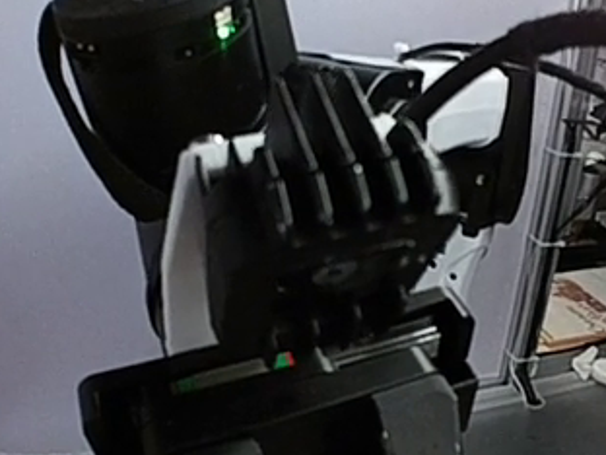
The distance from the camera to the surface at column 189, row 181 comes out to 10.1 centimetres.
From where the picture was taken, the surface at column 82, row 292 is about 65.3 centimetres away.
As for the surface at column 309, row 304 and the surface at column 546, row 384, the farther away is the surface at column 546, row 384.
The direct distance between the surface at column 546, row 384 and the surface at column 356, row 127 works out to 84.5 centimetres.
